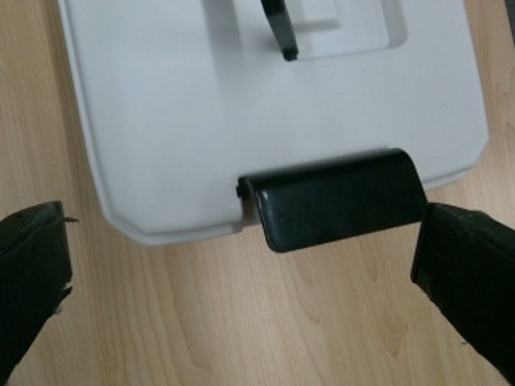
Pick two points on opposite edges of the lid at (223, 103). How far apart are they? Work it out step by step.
Actual size ≈ 17.4 cm
Edge pixels: (82, 128), (474, 59)
Size in pixels = √((474 - 82)² + (128 - 59)²) = 398 px
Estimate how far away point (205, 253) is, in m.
0.282
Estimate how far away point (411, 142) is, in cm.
14.8
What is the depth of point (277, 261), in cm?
28.9
